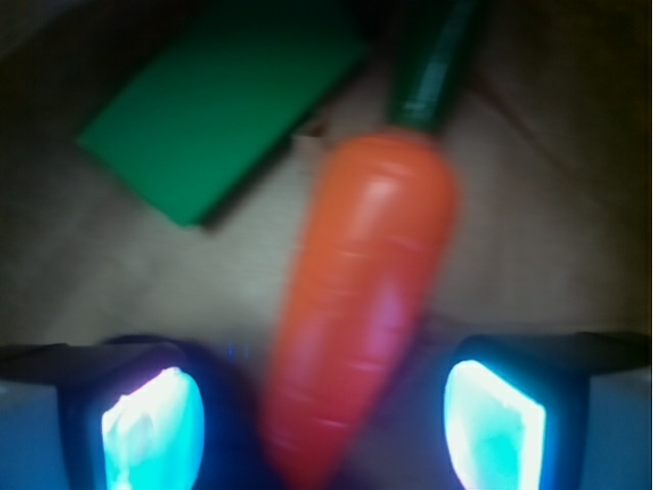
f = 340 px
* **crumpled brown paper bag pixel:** no crumpled brown paper bag in this image
* **tapered toy carrot visible:** YES
* **flat green block visible:** YES
* **camera depth of the point at column 284, row 207:** 88 mm
